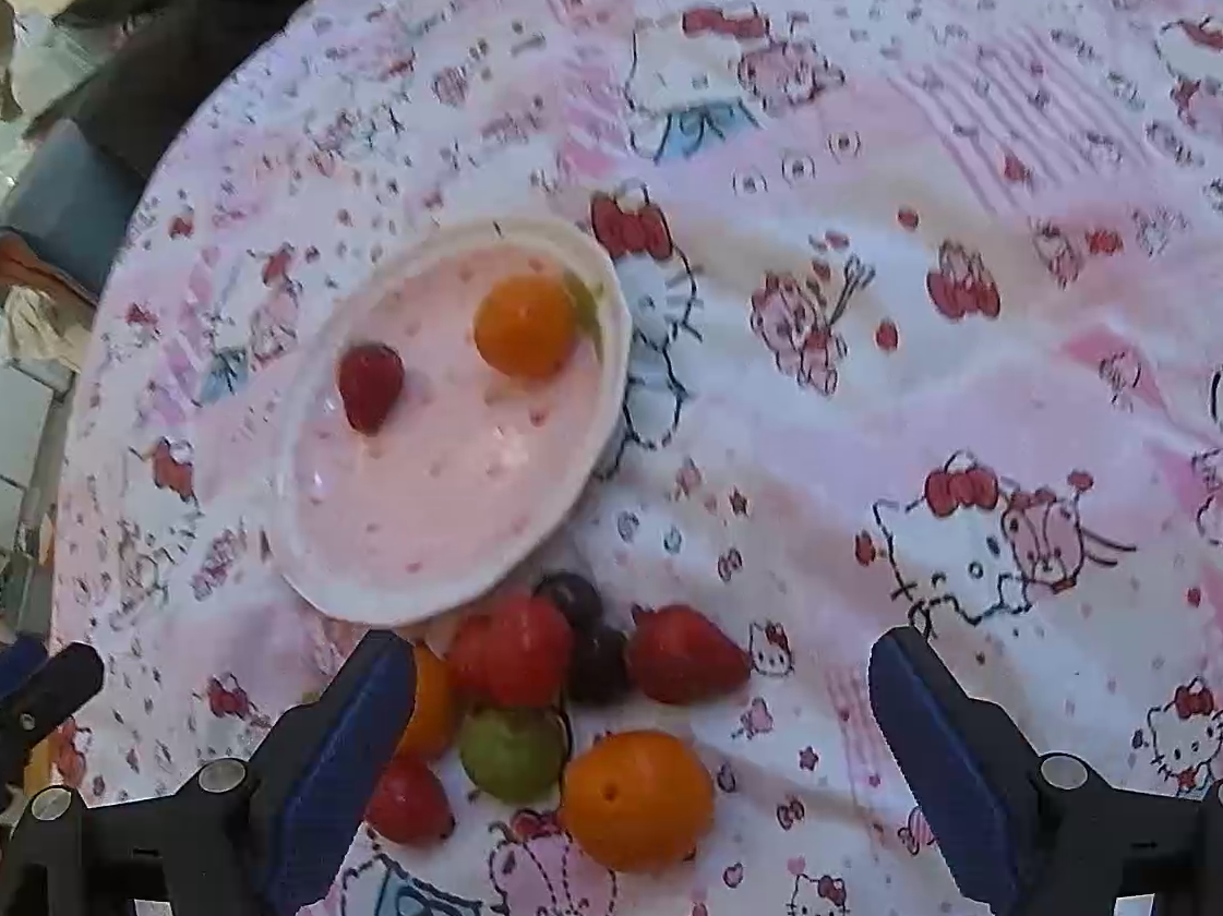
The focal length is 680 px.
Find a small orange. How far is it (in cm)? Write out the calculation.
Pixel: (524, 325)
Endpoints: (500, 373), (557, 272)
Apparent span = sqrt((557 - 500)**2 + (373 - 272)**2) = 116 px
Physical span ~ 4.9 cm
Distance = focal length * physical span / apparent span = 680 * 4.9 / 116 = 28.7 cm
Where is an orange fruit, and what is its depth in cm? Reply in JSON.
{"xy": [636, 797], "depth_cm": 16.3}
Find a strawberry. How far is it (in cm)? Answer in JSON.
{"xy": [370, 384], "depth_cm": 30.0}
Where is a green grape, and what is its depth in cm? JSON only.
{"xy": [512, 752], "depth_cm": 19.6}
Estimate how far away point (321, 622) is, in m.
0.27
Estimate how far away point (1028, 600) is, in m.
0.16
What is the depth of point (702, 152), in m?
0.28
